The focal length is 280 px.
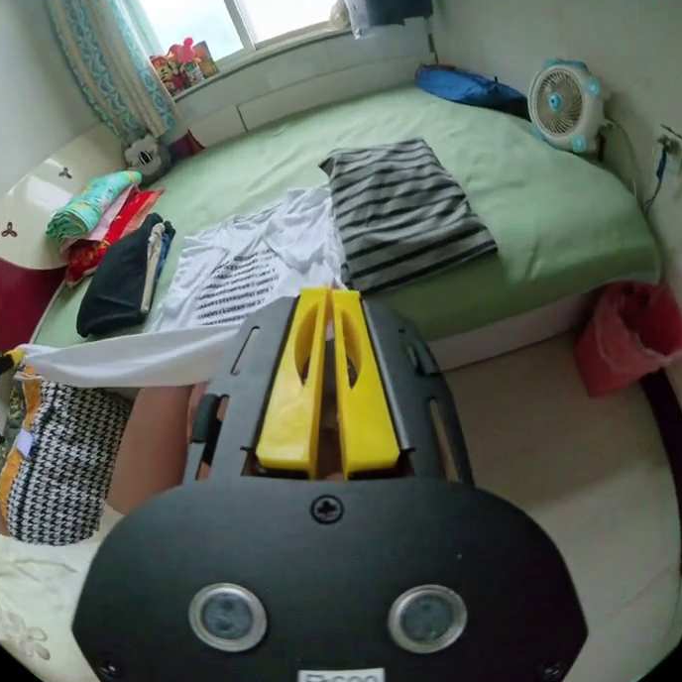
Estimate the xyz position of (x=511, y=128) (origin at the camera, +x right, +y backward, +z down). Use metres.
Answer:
(0.570, -0.624, -0.664)

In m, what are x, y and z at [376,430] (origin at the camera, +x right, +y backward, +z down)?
(0.009, -0.070, 0.023)

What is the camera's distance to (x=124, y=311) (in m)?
0.62

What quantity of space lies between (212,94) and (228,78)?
15.0cm

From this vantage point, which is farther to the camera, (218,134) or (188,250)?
(218,134)

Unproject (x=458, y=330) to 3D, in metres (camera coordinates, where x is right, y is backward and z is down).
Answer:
(0.221, -0.497, -0.016)

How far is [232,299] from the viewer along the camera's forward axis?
0.56 metres

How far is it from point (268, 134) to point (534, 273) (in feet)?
4.94

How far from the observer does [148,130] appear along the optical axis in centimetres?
122.2

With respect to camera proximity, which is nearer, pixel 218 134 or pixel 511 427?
pixel 511 427

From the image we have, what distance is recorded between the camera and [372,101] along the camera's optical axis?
111.0cm

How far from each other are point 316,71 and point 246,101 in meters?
0.49

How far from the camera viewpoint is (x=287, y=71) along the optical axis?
1.15 metres

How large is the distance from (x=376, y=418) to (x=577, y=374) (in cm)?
98.1

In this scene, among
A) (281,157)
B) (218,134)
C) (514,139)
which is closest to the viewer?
(514,139)

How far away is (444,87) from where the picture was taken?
88.1cm

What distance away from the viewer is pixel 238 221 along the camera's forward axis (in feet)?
2.38

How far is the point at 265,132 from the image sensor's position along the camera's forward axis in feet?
4.18

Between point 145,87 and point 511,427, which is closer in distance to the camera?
point 511,427

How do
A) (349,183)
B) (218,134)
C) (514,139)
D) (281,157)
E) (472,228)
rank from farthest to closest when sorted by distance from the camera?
(218,134) > (281,157) > (514,139) > (349,183) > (472,228)

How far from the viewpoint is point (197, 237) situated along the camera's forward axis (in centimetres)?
74.3

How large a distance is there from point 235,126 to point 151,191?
2.398 feet

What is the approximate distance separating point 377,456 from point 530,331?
2.748 ft
